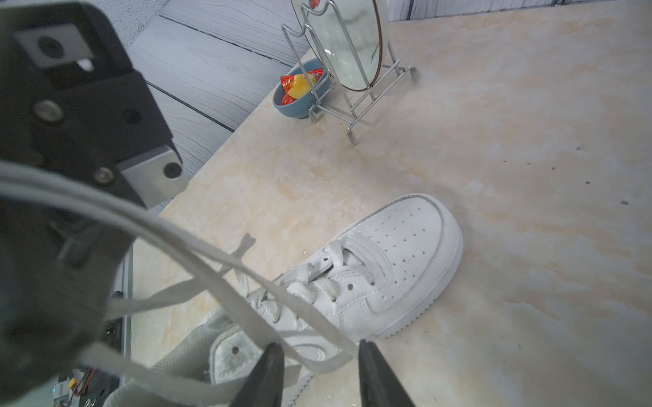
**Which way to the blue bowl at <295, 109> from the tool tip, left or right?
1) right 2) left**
2

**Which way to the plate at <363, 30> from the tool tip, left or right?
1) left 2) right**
2

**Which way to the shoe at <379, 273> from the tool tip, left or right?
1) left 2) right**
2

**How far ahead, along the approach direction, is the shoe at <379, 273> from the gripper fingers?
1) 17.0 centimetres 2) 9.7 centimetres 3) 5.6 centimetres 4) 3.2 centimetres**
3

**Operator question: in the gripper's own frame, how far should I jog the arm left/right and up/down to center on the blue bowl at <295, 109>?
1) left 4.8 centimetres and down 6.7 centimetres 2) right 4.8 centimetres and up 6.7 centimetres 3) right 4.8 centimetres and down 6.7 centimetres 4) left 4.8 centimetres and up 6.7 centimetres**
4

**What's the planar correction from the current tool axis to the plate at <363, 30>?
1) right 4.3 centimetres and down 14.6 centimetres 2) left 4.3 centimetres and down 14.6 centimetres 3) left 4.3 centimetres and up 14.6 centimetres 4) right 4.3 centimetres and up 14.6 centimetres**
4

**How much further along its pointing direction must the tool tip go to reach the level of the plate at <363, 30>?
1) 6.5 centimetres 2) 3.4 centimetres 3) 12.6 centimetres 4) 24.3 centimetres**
4

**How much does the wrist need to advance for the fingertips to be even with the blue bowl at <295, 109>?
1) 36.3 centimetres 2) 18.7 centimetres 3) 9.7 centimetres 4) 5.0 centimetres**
1

